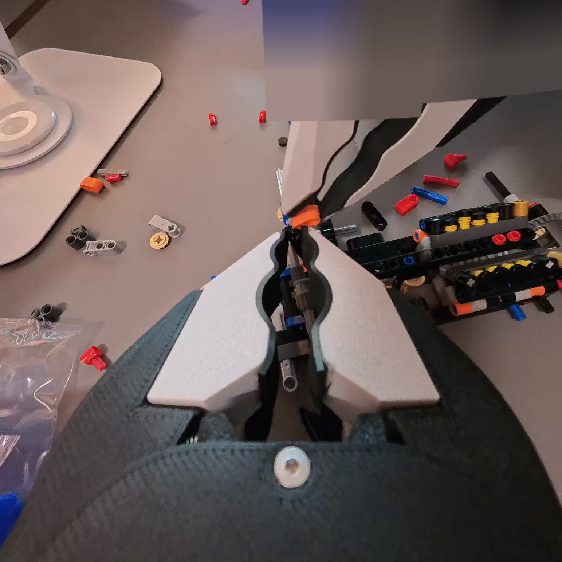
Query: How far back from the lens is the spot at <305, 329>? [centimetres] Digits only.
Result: 15.3
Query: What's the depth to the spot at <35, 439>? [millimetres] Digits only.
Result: 167
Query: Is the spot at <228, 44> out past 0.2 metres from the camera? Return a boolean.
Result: True
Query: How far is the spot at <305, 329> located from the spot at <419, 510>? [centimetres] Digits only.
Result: 10.8
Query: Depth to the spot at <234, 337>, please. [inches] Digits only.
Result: 3.1
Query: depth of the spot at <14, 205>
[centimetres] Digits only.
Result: 22.7
